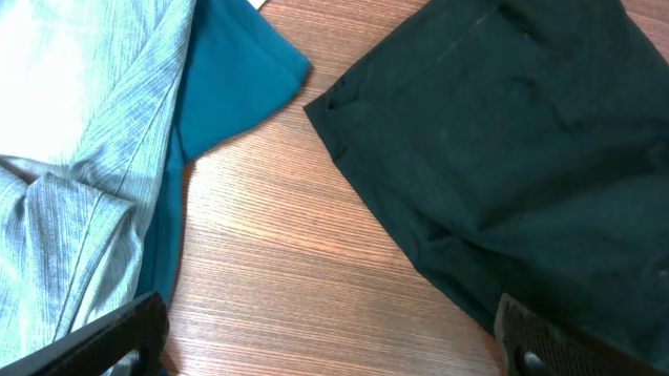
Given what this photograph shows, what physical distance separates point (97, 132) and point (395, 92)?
237 millimetres

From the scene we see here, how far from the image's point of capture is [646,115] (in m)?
0.310

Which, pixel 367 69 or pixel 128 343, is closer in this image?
pixel 128 343

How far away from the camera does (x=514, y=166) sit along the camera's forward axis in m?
0.303

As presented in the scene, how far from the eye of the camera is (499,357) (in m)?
0.296

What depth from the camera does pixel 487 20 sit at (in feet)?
1.010

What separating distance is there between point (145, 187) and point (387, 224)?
195mm

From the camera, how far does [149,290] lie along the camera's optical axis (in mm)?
269

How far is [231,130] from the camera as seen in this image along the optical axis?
28.1 cm

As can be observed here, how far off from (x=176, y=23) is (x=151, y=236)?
0.542 ft

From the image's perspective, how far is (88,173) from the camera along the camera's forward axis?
0.245 meters

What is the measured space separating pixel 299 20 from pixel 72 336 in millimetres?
293

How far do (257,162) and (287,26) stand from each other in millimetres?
123

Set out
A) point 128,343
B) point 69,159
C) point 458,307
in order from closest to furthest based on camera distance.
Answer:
point 128,343, point 69,159, point 458,307

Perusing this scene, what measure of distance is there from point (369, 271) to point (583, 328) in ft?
0.659

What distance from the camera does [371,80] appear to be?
0.298 metres

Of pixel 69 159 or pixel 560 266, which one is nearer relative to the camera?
pixel 69 159

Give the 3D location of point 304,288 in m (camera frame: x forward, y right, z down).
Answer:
(0.288, -0.026, 0.085)

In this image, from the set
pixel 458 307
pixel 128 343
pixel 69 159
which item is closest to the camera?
pixel 128 343

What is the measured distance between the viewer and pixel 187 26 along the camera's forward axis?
0.849 feet

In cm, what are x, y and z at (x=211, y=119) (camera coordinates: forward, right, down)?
(27.7, -10.0, -5.6)

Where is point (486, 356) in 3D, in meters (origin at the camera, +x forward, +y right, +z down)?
(0.295, 0.133, 0.148)
